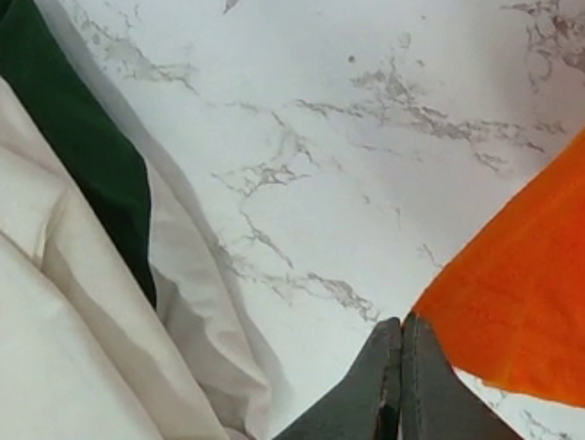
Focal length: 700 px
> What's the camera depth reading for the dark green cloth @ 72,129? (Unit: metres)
0.339
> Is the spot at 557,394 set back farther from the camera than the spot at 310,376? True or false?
False.
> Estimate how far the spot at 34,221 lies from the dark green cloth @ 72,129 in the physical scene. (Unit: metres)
0.049
